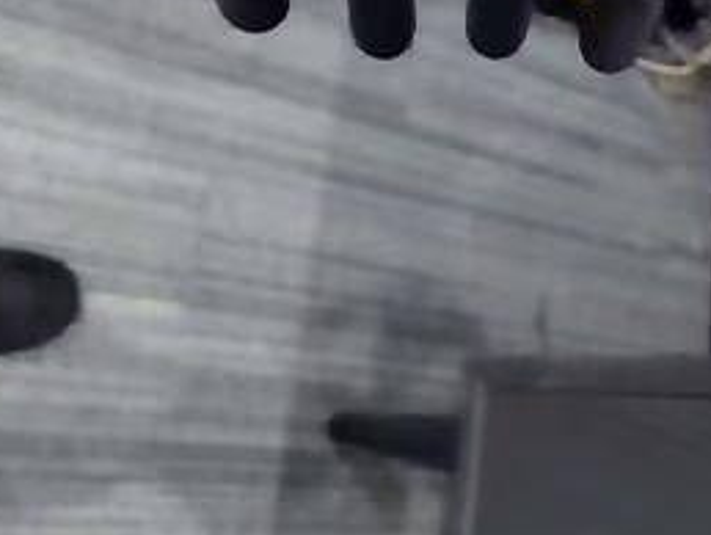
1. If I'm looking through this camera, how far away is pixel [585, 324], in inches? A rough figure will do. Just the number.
31
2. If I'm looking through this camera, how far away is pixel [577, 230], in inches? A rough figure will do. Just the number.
31
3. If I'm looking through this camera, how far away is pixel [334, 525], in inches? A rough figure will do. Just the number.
26
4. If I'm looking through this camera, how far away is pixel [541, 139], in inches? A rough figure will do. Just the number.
31
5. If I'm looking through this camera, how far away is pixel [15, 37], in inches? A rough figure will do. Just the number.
23
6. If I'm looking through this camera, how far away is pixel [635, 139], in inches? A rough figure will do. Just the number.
33
